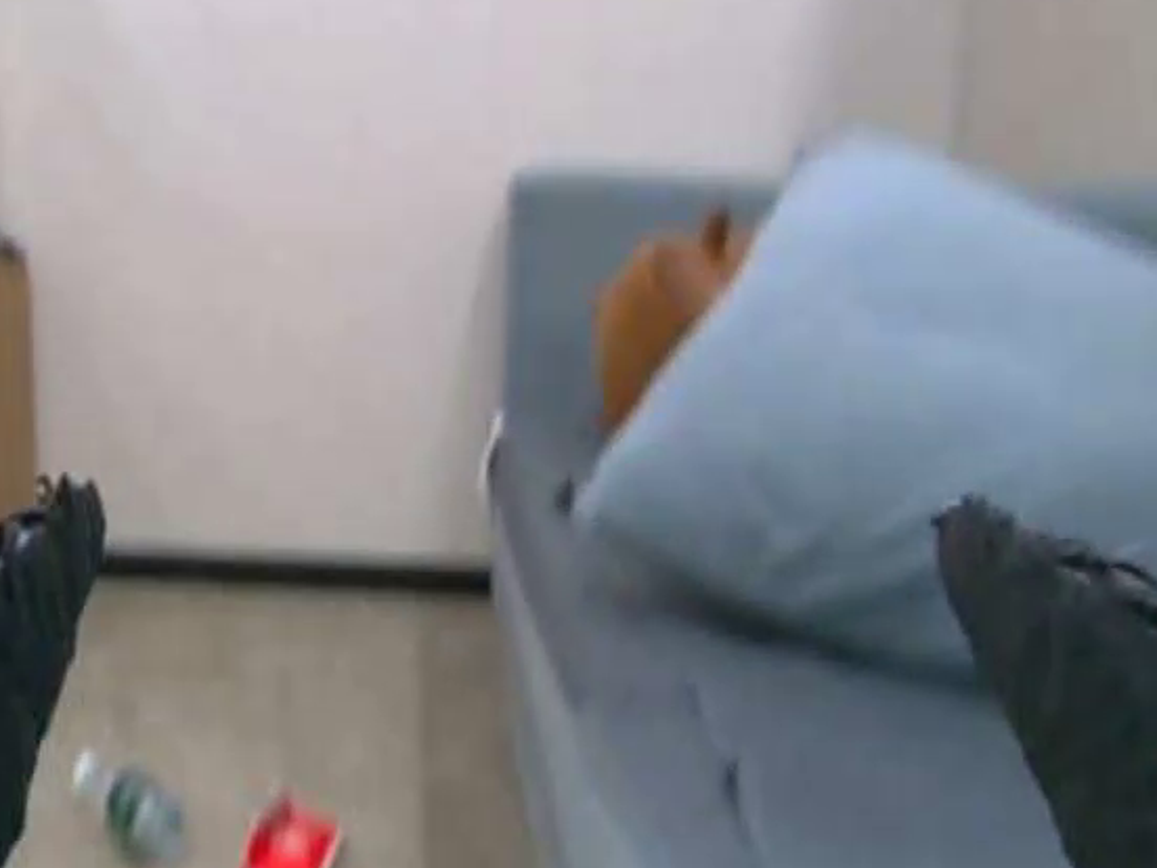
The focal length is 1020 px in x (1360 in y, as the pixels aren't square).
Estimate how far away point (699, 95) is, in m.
1.742
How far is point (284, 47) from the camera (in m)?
1.723
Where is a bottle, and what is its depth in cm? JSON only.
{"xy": [145, 822], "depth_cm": 108.3}
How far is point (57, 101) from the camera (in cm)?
173.2
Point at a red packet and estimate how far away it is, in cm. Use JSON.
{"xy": [292, 843], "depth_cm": 108.1}
